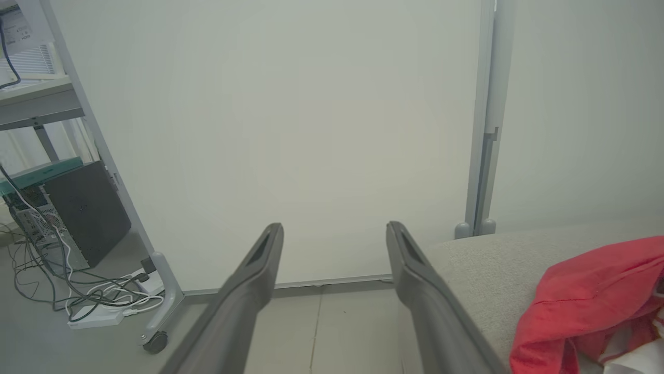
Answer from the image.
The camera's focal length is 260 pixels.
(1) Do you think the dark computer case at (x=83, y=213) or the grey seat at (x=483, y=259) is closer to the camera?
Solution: grey seat
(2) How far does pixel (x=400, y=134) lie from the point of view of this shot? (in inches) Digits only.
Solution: 25.4
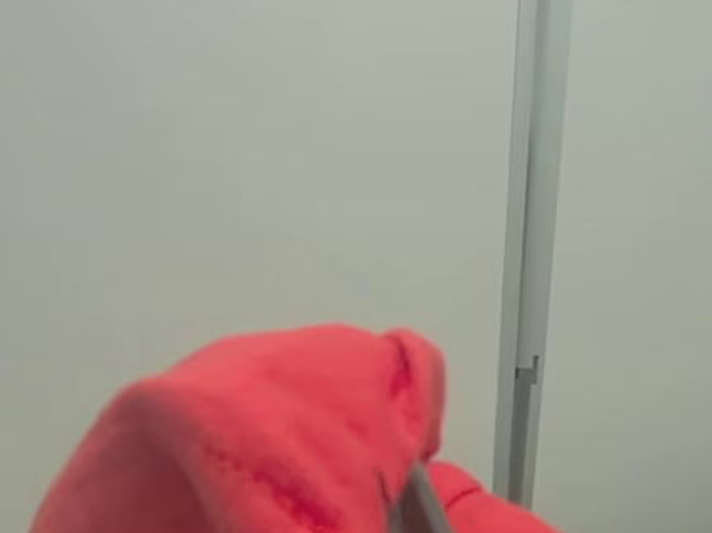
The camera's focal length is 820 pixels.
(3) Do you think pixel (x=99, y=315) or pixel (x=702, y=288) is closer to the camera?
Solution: pixel (x=99, y=315)
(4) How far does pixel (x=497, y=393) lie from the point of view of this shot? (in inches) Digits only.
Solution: 36.5
